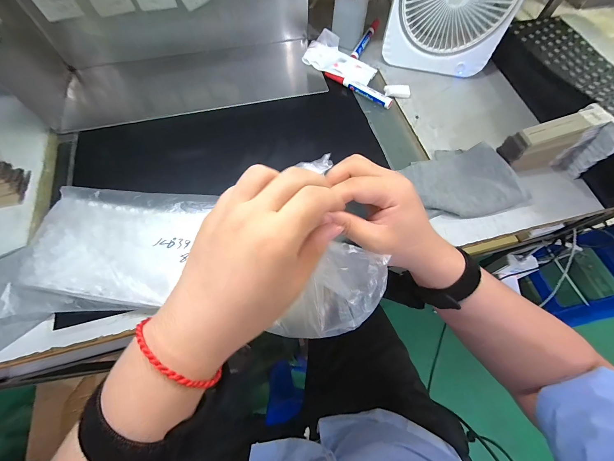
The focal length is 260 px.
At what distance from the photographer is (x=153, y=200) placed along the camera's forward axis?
357 mm

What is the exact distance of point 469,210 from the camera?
1.223ft

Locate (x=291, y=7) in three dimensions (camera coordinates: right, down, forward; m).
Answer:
(-0.031, -0.441, 0.511)

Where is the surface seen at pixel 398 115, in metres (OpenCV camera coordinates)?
(0.167, -0.209, 0.468)

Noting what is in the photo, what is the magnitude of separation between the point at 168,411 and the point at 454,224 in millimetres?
389

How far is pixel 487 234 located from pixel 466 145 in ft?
0.515

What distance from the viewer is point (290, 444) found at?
387 millimetres

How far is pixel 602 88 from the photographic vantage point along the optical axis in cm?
40.7

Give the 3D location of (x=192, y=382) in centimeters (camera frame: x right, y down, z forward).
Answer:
(-6.6, 8.8, 15.0)

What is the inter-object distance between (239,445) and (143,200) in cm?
43.5

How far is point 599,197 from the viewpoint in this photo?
39.5 centimetres

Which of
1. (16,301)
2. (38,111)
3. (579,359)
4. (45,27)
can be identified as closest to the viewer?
(579,359)

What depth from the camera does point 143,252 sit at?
320 mm

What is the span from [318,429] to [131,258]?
367 millimetres

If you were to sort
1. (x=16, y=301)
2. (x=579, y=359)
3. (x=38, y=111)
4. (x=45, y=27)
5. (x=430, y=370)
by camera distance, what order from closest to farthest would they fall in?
(x=579, y=359) → (x=16, y=301) → (x=38, y=111) → (x=45, y=27) → (x=430, y=370)

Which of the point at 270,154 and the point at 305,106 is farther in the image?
the point at 305,106

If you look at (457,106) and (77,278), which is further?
(457,106)

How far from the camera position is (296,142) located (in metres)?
0.431

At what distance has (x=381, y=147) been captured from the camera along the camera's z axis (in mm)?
433

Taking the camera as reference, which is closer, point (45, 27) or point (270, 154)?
point (270, 154)

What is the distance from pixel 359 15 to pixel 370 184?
47.7 centimetres

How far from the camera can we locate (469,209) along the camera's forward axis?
37.3cm

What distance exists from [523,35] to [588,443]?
616mm
